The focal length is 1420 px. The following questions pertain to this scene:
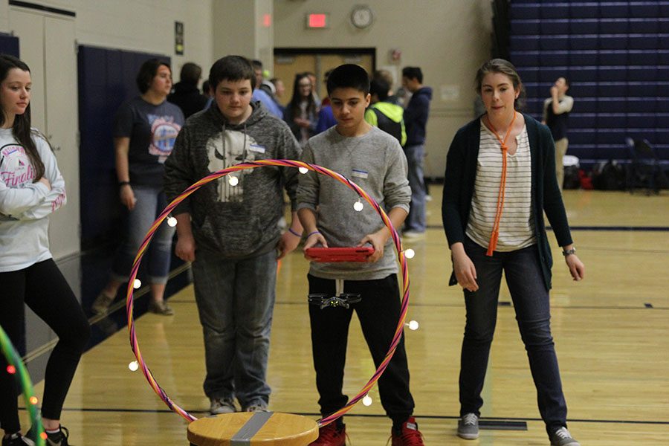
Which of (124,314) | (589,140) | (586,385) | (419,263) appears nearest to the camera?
(586,385)

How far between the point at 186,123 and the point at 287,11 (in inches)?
853

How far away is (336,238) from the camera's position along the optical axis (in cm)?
590

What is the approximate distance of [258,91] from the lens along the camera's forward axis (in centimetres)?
1334

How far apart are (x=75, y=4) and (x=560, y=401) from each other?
9135 millimetres

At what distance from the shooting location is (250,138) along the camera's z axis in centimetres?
631

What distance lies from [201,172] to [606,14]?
2109 centimetres

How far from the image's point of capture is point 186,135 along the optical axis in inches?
253

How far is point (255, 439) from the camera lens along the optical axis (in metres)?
4.71

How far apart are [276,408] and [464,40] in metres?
20.9

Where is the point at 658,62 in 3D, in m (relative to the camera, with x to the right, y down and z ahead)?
(5.97, -2.95, 26.19)

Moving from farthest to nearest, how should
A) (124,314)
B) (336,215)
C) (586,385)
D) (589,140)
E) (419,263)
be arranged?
(589,140), (419,263), (124,314), (586,385), (336,215)

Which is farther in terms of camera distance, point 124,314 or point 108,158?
point 108,158

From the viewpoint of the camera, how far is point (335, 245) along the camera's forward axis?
590cm

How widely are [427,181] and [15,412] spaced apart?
20580mm

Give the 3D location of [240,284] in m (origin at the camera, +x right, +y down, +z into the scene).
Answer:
(-0.43, 0.28, 6.51)

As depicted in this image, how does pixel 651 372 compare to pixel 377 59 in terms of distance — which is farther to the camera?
pixel 377 59

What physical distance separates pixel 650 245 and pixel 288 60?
13.9 metres

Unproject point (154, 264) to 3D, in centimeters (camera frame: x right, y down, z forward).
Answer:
(-128, 29, 1014)

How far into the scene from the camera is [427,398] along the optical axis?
7427 mm

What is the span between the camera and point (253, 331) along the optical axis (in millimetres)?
6524

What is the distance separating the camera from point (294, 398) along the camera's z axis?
24.3 ft

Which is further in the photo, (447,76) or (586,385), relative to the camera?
(447,76)
